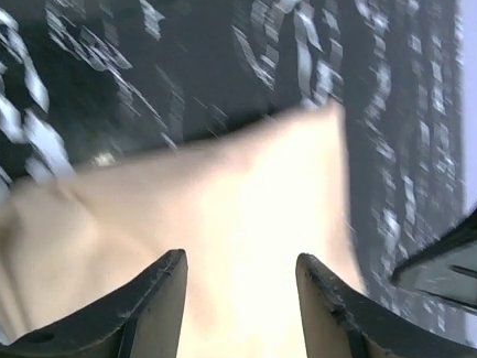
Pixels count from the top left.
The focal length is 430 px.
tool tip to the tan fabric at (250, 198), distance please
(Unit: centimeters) 7.9
